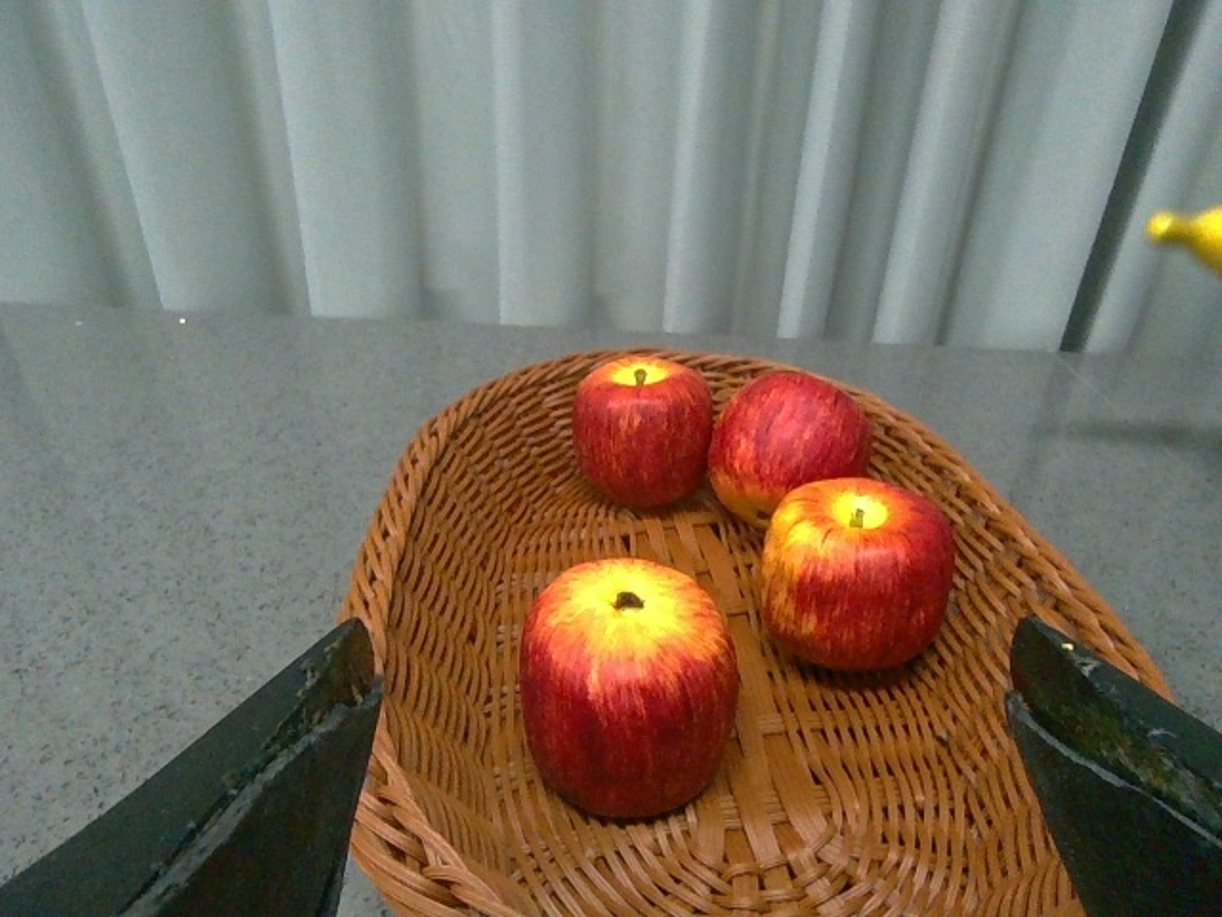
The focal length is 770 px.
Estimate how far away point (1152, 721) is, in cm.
7.8
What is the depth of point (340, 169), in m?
0.601
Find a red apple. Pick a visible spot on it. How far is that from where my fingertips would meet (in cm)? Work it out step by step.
Where the fingertips would meet: pixel (677, 630), depth ≈ 10.2 cm
Red apple: pixel (631, 663), depth ≈ 21.0 cm
Forward = object depth - fingertip depth = 21.0 - 10.2 = 10.8 cm
Right of the fingertips ≈ -0.3 cm
Down from the fingertips ≈ 3.2 cm
Straight-line distance = sqrt(forward^2 + right^2 + down^2) = sqrt(10.8^2 + (-0.3)^2 + 3.2^2) = 11.3 cm
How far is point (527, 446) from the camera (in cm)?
39.2
